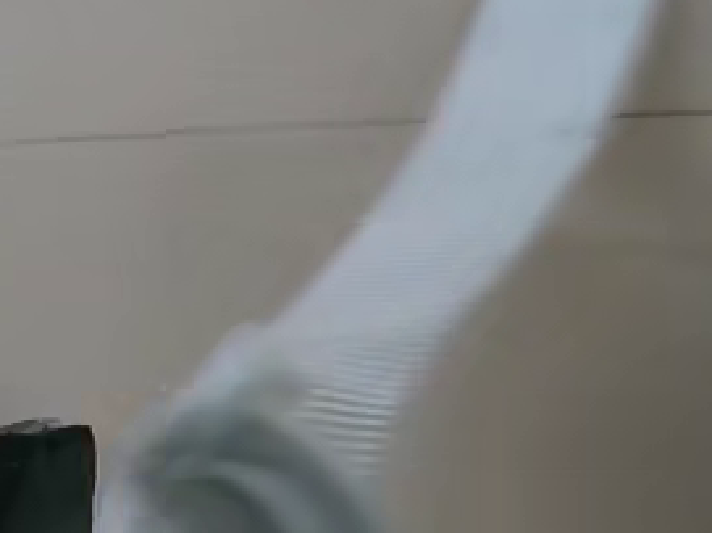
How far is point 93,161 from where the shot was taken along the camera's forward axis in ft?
0.656

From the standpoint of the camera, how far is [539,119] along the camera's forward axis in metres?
0.141

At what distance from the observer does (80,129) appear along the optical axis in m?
0.206

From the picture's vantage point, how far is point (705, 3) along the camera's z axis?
138 millimetres

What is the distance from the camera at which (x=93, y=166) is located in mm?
199

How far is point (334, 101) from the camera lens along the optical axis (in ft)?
0.552

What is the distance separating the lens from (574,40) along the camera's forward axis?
0.144 meters
